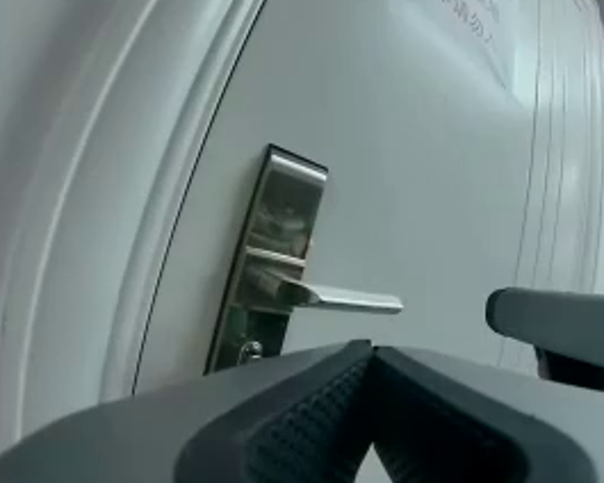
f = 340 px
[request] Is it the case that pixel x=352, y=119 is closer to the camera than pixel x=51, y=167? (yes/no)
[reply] No
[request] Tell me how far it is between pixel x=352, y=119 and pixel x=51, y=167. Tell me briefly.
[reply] Roughly 0.290 m in a straight line.
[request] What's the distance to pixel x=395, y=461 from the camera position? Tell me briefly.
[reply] About 0.100 m.
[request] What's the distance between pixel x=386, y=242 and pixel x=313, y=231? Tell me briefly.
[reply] roughly 0.100 m
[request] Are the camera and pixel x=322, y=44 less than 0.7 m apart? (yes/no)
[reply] Yes
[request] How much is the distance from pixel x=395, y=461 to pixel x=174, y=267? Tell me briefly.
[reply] roughly 0.246 m
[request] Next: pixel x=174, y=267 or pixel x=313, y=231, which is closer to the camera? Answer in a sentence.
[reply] Pixel x=174, y=267 is in front.
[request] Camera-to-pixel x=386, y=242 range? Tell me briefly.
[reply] Around 0.405 m.
